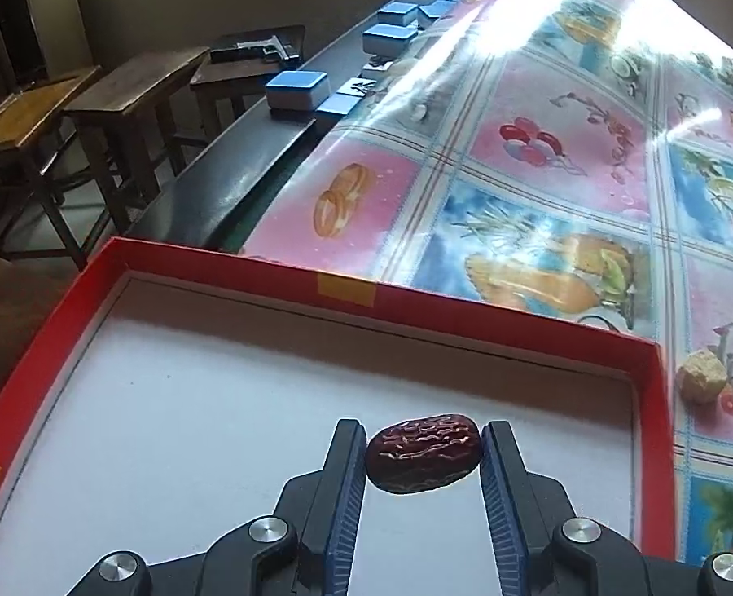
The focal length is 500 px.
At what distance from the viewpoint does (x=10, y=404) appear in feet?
0.57

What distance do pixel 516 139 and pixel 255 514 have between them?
0.27m

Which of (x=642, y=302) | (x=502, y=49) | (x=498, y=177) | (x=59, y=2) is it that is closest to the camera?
(x=642, y=302)

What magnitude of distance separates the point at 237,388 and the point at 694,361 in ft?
0.68

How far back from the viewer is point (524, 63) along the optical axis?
344 millimetres

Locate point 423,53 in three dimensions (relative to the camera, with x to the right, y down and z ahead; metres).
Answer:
(0.039, -0.187, 0.351)

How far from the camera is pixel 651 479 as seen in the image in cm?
15.8

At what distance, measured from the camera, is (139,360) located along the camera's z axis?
0.699 feet

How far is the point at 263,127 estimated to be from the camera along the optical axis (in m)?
0.35

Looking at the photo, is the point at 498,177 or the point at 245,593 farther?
the point at 498,177

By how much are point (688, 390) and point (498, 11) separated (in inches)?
13.90

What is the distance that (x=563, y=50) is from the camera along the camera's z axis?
0.36 meters

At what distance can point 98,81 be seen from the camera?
1.20 metres

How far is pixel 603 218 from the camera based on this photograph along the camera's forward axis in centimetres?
28.3

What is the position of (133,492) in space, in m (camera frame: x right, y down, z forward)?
(-0.094, 0.075, 0.173)

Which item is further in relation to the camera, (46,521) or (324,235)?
(324,235)

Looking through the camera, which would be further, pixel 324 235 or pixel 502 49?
pixel 502 49

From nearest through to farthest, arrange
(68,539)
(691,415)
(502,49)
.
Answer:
(68,539) → (691,415) → (502,49)

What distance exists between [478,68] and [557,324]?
230 millimetres

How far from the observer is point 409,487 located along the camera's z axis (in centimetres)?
11.3

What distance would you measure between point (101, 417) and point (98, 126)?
3.791ft

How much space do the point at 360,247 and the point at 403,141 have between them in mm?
83

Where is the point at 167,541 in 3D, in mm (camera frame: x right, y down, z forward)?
(-76, 89, 161)
